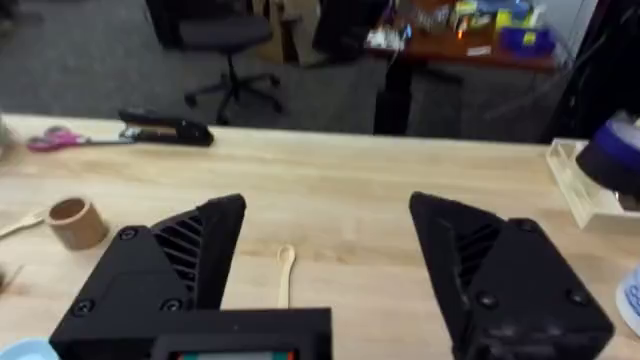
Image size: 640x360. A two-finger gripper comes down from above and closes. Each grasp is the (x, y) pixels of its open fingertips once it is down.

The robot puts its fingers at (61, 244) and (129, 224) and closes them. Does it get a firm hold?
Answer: No

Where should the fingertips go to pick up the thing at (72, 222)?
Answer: [[46, 239], [105, 209]]

